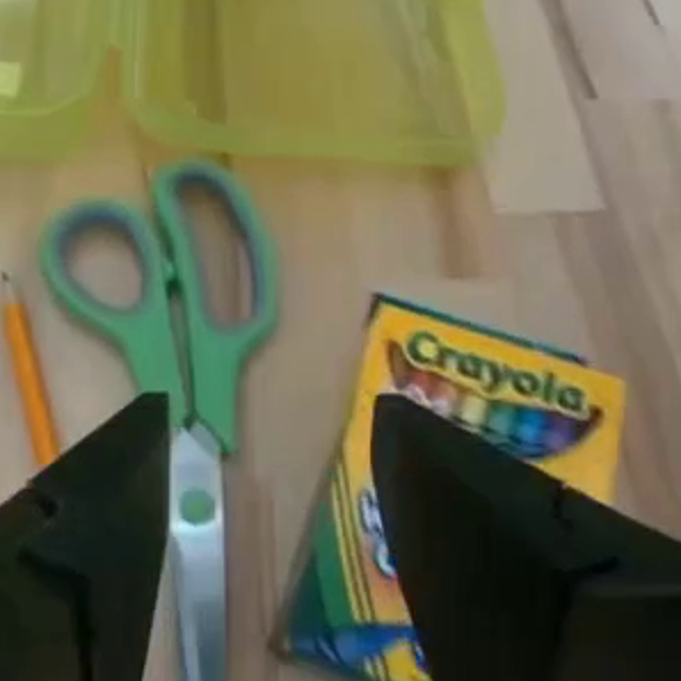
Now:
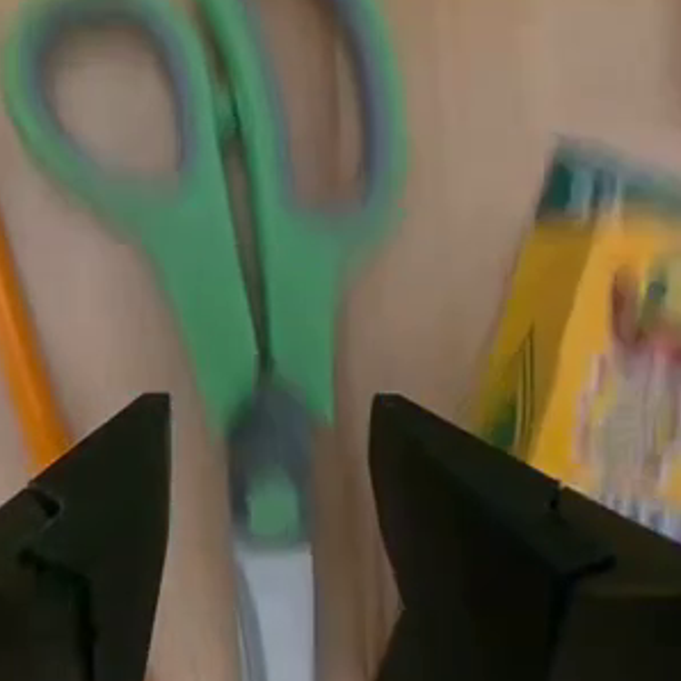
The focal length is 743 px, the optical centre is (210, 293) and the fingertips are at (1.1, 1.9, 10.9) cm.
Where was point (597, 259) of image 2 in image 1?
[375, 333]
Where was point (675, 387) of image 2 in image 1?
[431, 404]
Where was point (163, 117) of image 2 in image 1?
[132, 274]
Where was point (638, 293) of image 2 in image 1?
[402, 350]
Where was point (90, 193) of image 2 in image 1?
[87, 314]
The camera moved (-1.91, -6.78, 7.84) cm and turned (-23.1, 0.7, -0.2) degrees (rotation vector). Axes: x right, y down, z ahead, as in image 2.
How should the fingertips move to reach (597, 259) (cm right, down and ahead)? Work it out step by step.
Match in image 1: (375, 333)
Lens distortion: small
Corrected for the turn = (375, 333) rotated by (23.1, -0.7, 0.2) degrees = (376, 23)
Disparity in y = 23 - 259 = -236 px
Pixels from centre = 23 - 293 = -270 px
Depth = (focal length · move down - pixels from centre · move ahead) / disparity = (743 · (-6.78) - (-270) · 7.84) / (-236) = (-5037.54 - (-2116.8)) / (-236) = -2920.74 / (-236) = 12.4 cm
Right of the camera = (x - centre x) · depth / focal length = (597 - 210) · 12.4 / 743 = 6.5 cm
Down from the camera = (y - centre y) · depth / focal length = (259 - 293) · 12.4 / 743 = -0.6 cm
Offset = (right, down, depth) - fingertips = (6.5, -0.6, 12.4) - (1.1, 1.9, 10.9) = (5.4, -2.5, 1.5) cm
If I closed now, would that point be between the fingertips? no
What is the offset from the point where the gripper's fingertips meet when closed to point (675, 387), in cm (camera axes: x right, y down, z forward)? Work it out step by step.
Match in image 1: (431, 404)
Lens distortion: small
Corrected for the turn = (431, 404) rotated by (23.1, -0.7, 0.2) degrees = (426, 100)
Disparity in y = 100 - 387 = -287 px
Pixels from centre = 100 - 293 = -193 px
Depth = (focal length · move down - pixels from centre · move ahead) / disparity = (743 · (-6.78) - (-193) · 7.84) / (-287) = (-5037.54 - (-1513.12)) / (-287) = -3524.42 / (-287) = 12.3 cm
Right of the camera = (x - centre x) · depth / focal length = (675 - 210) · 12.3 / 743 = 7.7 cm
Down from the camera = (y - centre y) · depth / focal length = (387 - 293) · 12.3 / 743 = 1.6 cm
Offset = (right, down, depth) - fingertips = (7.7, 1.6, 12.3) - (1.1, 1.9, 10.9) = (6.6, -0.3, 1.4) cm
If I closed now, would that point be between the fingertips? no
